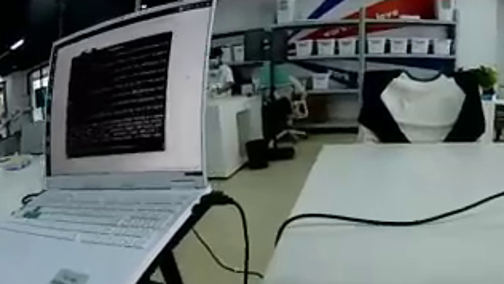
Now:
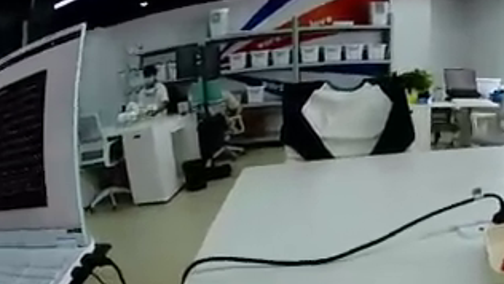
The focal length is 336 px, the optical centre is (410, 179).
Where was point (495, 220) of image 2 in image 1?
out of view
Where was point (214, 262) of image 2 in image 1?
[309, 218]
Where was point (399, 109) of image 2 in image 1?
[471, 101]
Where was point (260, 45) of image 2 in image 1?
[327, 34]
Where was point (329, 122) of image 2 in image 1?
[406, 108]
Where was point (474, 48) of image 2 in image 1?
out of view
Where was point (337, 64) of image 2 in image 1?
[402, 57]
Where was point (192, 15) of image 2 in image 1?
[259, 1]
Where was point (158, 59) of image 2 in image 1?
[224, 42]
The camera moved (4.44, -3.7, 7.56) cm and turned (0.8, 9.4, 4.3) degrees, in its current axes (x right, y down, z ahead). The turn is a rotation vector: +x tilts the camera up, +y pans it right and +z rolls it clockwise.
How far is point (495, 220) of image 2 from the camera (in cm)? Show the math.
Match in image 1: out of view, so can't triangulate
Estimated depth ≈ 58.5 cm
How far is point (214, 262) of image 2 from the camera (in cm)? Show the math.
Match in image 1: (309, 218)
Lens distortion: too large to triangulate
Estimated depth ≈ 44.8 cm
